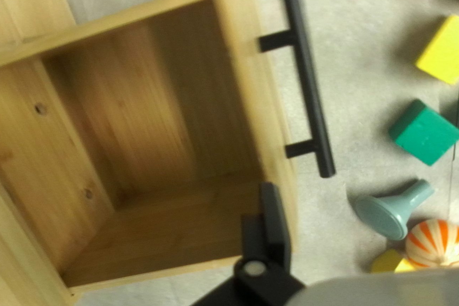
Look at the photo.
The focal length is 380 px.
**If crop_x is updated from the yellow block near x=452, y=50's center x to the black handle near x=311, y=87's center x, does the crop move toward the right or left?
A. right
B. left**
B. left

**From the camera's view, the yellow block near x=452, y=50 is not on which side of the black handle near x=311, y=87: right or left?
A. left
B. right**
A. left

